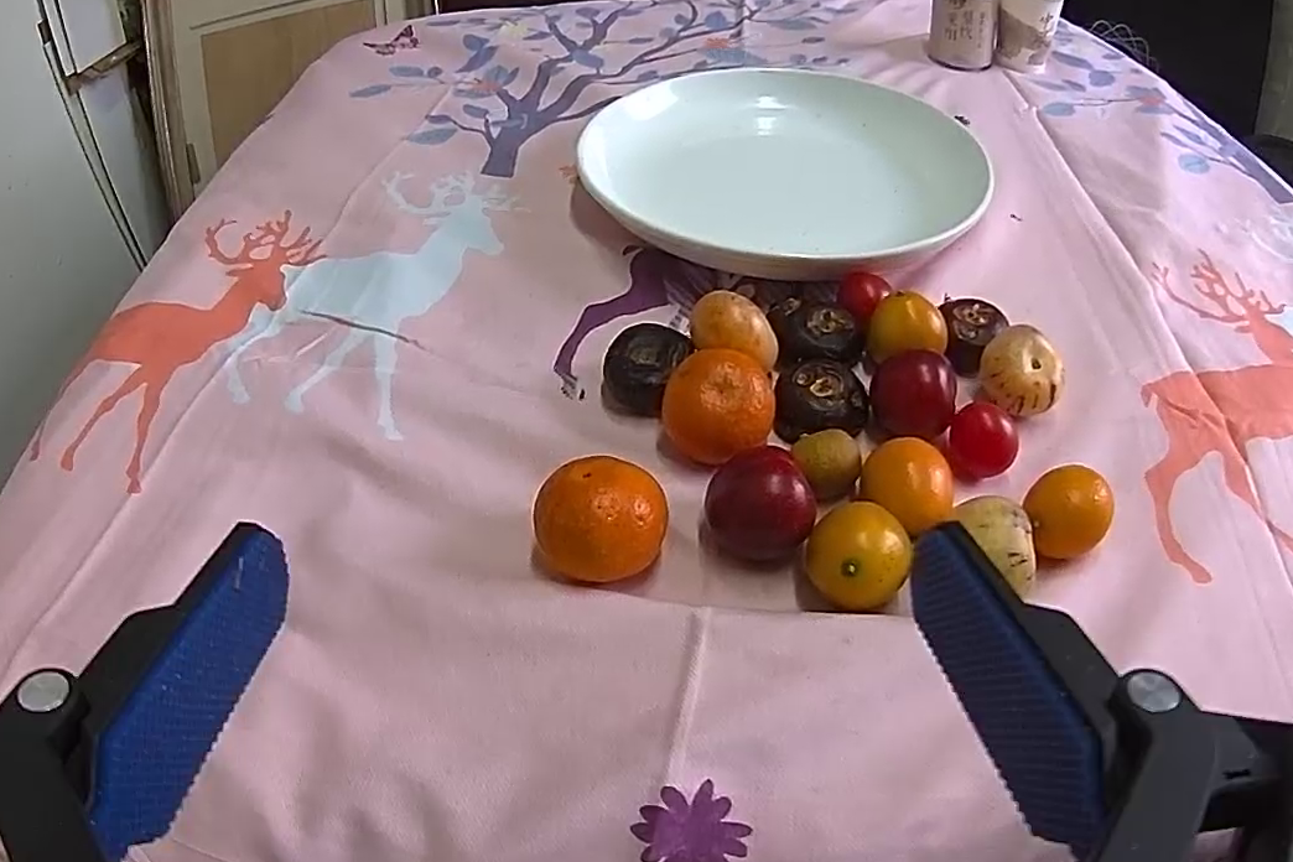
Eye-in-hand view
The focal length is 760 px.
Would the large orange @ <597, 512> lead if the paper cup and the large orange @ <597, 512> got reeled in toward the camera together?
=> yes
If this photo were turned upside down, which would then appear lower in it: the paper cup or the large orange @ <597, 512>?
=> the paper cup
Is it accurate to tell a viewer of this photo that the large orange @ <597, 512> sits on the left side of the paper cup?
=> yes
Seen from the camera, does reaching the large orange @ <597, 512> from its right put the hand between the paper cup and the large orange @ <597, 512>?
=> yes
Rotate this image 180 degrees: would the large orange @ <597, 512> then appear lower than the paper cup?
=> no
